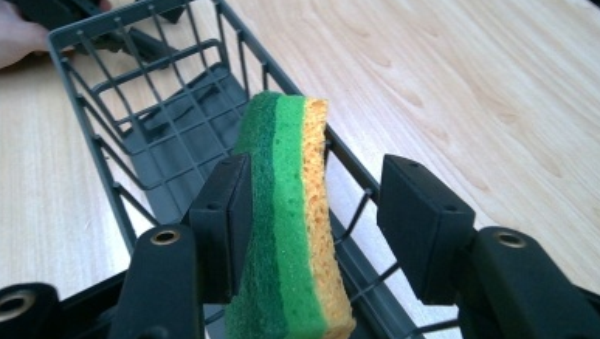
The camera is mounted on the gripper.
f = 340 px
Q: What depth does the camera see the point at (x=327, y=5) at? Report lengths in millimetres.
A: 340
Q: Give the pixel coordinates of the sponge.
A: (x=290, y=232)
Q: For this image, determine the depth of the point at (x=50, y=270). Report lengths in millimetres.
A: 208
